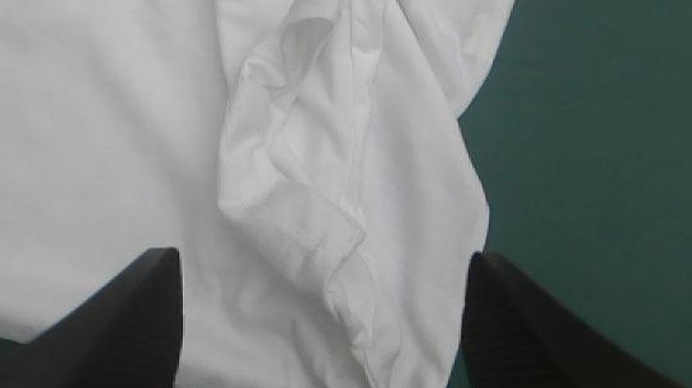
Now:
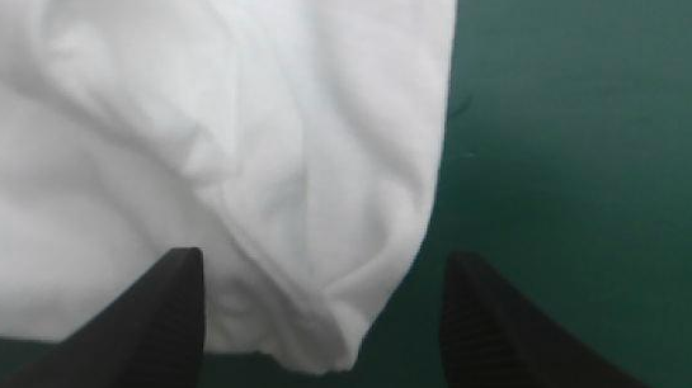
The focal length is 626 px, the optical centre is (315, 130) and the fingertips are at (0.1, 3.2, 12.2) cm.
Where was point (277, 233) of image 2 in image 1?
[383, 378]
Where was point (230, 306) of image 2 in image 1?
out of view
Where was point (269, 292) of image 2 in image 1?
out of view
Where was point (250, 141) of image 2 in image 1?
[379, 334]
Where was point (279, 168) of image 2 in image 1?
[389, 349]
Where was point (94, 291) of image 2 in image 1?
[273, 384]
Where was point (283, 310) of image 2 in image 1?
out of view
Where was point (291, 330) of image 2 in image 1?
out of view
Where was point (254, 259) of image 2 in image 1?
[372, 387]
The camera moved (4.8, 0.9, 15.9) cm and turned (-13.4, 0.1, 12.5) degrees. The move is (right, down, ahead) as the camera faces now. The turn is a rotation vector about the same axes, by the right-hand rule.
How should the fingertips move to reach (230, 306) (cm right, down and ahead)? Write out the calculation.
Same point in image 1: out of view, so can't triangulate
Depth ≈ 14.1 cm
Right of the camera = (x − centre x) × depth / focal length = (230 − 315) × 14.1 / 626 = -1.9 cm
Down from the camera = (y − centre y) × depth / focal length = (306 − 130) × 14.1 / 626 = 4.0 cm
Offset = (right, down, depth) − fingertips = (-1.9, 4.0, 14.1) − (0.1, 3.2, 12.2) = (-2.0, 0.8, 1.9) cm
If I closed now, would that point be between the fingertips? maybe
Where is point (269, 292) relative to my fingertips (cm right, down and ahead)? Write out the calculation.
Same point in image 1: out of view, so can't triangulate
Depth ≈ 13.5 cm
Right of the camera = (x − centre x) × depth / focal length = (269 − 315) × 13.5 / 626 = -1.0 cm
Down from the camera = (y − centre y) × depth / focal length = (292 − 130) × 13.5 / 626 = 3.5 cm
Offset = (right, down, depth) − fingertips = (-1.0, 3.5, 13.5) − (0.1, 3.2, 12.2) = (-1.1, 0.3, 1.3) cm
If I closed now, would that point be between the fingertips? maybe
